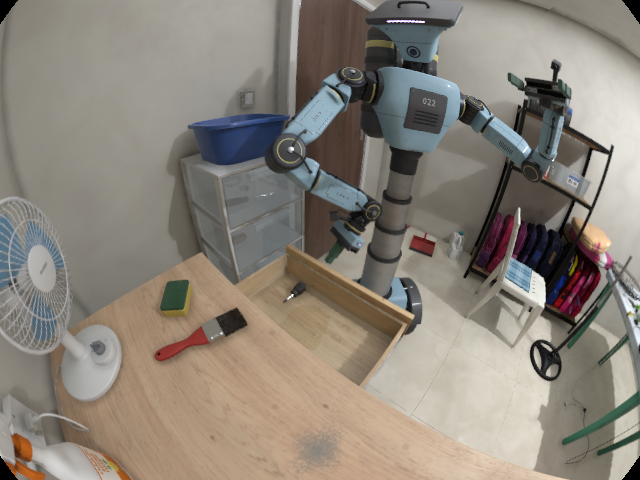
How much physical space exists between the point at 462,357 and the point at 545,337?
0.968 m

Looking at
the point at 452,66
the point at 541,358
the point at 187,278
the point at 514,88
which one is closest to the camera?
the point at 187,278

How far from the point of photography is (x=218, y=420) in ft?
0.942

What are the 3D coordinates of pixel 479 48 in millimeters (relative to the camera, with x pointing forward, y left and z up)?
(1154, -1353, 1625)

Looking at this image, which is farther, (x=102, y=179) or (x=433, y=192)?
(x=433, y=192)

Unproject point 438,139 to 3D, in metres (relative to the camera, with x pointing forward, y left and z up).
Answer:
(0.670, -0.403, 0.342)

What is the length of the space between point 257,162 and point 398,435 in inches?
33.15

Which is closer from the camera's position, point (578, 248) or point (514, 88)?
point (578, 248)

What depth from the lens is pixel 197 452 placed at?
0.750 feet

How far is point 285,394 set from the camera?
13.63 inches

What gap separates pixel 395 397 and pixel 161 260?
1392mm

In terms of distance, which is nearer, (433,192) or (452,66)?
(452,66)

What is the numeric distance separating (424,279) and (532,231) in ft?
3.375

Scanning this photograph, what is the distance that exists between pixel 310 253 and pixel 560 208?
90.44 inches

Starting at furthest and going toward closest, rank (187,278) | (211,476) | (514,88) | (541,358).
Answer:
(514,88)
(541,358)
(187,278)
(211,476)

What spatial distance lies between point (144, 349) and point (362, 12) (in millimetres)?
2036

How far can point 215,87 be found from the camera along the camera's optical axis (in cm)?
80.4

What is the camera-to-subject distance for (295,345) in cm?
43.4

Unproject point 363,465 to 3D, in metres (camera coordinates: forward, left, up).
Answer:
(0.239, -0.069, -0.356)

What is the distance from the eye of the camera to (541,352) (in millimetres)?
1037

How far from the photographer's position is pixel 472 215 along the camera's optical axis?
1.921 metres

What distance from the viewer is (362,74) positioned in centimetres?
57.0

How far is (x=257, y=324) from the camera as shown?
0.469m
